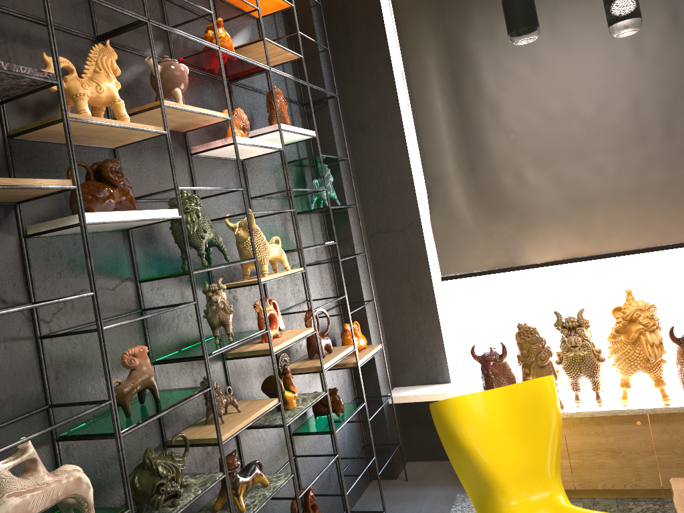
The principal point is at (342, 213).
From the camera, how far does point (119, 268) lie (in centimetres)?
232

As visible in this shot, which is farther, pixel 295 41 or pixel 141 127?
pixel 295 41

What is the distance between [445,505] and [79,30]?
3.32 meters

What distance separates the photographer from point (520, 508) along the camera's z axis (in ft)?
8.81

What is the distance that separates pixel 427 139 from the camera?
169 inches

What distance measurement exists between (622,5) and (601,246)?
2.00 m

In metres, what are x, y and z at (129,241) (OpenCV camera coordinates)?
(-0.86, 0.11, 2.40)

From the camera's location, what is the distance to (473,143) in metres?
4.15

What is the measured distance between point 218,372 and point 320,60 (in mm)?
2403

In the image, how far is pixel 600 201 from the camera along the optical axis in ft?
12.7

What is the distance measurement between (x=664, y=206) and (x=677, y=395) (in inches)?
45.6

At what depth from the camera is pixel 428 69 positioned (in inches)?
168

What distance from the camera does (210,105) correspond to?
314cm

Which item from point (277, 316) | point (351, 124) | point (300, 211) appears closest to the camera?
point (277, 316)

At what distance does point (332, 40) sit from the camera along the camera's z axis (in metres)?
4.53

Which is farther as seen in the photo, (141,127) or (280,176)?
(280,176)

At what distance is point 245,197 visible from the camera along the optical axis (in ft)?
9.11

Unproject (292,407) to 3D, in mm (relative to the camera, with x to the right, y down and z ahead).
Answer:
(-248, 976, 2980)

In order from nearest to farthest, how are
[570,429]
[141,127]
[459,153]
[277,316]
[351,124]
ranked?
[141,127], [277,316], [570,429], [459,153], [351,124]

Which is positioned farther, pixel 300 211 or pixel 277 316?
pixel 300 211

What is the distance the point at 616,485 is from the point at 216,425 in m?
2.41

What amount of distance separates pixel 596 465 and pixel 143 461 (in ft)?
8.55

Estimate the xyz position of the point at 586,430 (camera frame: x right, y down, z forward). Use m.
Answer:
(1.40, 1.24, 3.39)
